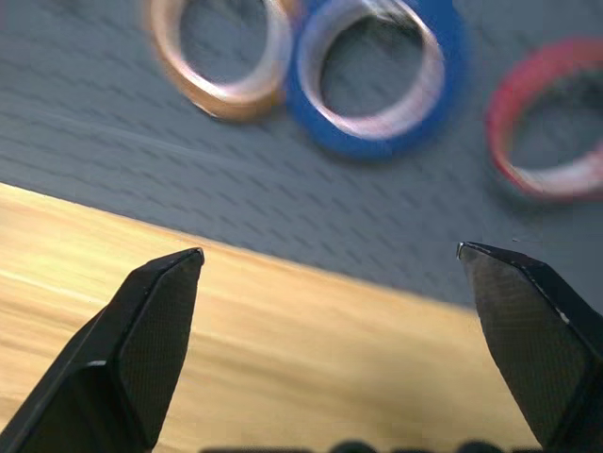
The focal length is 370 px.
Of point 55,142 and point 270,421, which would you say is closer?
point 270,421

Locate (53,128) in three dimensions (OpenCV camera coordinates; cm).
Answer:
(-19.9, -8.0, 29.9)

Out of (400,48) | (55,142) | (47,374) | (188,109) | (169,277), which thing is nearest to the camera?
(47,374)

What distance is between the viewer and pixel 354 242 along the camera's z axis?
319 millimetres

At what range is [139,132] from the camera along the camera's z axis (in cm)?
28.7

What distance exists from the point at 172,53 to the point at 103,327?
0.22 metres

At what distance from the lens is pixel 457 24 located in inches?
7.84

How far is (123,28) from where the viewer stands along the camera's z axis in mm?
241

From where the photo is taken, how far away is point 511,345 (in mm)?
80

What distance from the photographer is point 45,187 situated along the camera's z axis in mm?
340

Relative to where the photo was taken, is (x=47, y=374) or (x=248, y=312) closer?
(x=47, y=374)

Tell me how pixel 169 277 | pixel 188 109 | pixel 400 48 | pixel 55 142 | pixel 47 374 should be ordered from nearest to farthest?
pixel 47 374, pixel 169 277, pixel 400 48, pixel 188 109, pixel 55 142

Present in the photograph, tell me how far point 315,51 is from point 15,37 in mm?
213

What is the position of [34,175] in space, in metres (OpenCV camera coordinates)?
(-0.239, -0.048, 0.332)

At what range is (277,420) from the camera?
24.6 centimetres

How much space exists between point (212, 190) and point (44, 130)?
14.6cm

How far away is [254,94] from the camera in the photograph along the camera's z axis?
0.24 metres

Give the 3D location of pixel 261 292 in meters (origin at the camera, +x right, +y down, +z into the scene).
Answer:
(-0.031, 0.055, 0.317)

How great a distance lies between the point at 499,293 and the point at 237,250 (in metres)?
0.28

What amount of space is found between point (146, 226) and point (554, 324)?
0.33m

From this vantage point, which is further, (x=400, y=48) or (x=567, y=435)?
(x=400, y=48)

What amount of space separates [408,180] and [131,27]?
215mm

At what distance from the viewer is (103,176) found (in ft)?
1.05
